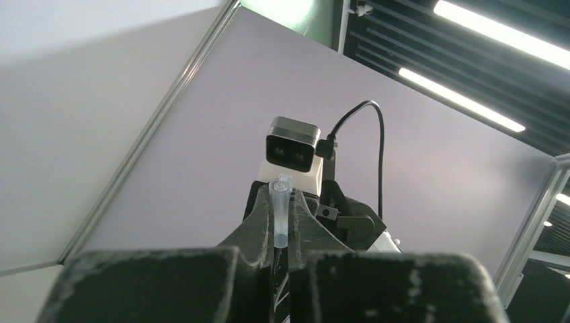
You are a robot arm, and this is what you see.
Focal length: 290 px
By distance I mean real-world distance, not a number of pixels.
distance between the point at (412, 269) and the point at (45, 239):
38 in
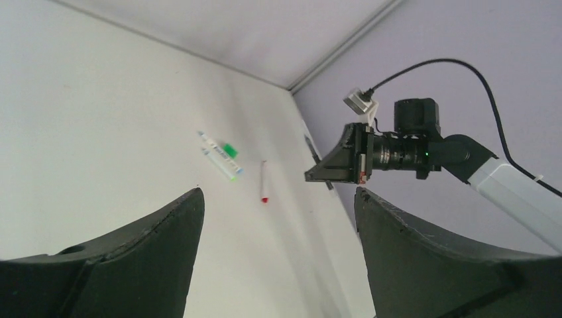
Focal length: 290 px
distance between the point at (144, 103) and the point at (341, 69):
25 in
